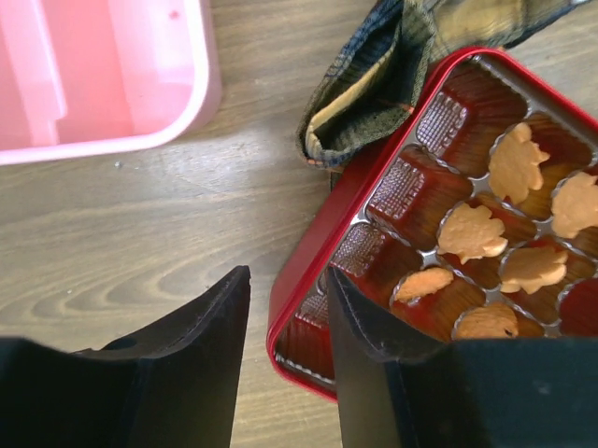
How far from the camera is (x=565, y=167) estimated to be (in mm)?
181

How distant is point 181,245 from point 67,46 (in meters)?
0.128

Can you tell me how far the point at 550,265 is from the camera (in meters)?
0.194

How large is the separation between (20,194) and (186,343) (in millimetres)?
214

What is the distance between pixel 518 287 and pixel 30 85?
294mm

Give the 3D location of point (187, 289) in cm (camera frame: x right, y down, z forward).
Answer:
(-7.5, 4.0, 24.0)

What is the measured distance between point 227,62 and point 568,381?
21.7 cm

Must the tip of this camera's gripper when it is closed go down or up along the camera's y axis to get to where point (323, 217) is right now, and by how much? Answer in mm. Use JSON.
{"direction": "up", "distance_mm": 25}

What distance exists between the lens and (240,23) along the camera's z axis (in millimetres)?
202

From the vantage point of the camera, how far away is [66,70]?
0.669 ft

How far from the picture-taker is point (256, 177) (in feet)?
0.734

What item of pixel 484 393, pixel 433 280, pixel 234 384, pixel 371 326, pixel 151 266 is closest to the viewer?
pixel 484 393

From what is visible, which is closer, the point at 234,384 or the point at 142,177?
the point at 234,384

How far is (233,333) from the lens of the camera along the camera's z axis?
0.377 ft

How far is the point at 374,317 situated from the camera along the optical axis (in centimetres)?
9.1

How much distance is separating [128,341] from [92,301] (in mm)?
194

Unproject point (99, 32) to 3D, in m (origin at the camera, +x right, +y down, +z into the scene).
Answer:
(-0.112, -0.108, 0.200)

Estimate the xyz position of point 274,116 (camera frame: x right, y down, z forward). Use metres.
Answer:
(-0.016, -0.066, 0.215)

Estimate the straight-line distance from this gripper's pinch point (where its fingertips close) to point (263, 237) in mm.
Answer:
87

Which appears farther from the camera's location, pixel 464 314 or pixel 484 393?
pixel 464 314

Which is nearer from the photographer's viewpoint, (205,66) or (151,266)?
(205,66)

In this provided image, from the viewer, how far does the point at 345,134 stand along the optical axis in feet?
0.458

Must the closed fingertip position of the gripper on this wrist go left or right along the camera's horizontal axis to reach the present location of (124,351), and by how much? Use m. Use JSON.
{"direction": "left", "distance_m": 0.026}

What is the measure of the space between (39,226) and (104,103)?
89 mm

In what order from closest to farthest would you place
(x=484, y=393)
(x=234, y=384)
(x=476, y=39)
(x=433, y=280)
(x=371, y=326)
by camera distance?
(x=484, y=393), (x=371, y=326), (x=234, y=384), (x=476, y=39), (x=433, y=280)

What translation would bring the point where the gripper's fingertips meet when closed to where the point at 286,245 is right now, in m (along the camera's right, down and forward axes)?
(-0.003, -0.008, 0.085)

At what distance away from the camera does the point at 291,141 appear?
21.9 centimetres
